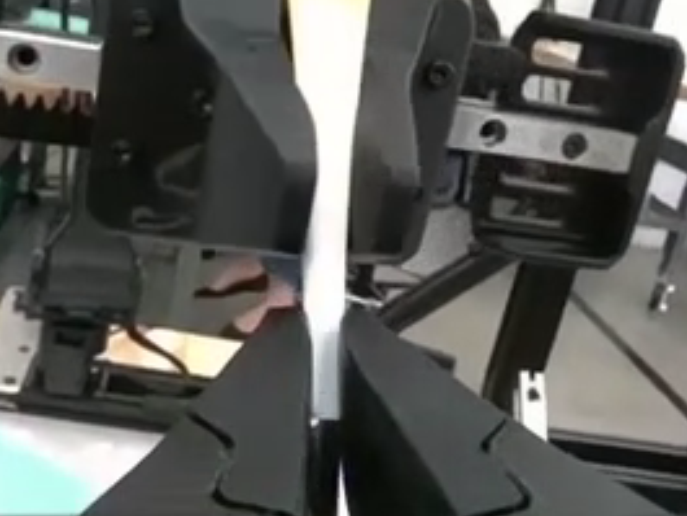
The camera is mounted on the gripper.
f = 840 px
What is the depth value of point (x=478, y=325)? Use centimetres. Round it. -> Around 313 cm.
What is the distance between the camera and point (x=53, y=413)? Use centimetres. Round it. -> Around 65 cm.
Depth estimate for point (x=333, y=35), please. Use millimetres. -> Around 127 mm.
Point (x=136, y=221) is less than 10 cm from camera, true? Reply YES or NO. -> NO.
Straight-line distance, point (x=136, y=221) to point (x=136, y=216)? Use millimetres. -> Around 1 mm.
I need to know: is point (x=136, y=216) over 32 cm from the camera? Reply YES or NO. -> NO.
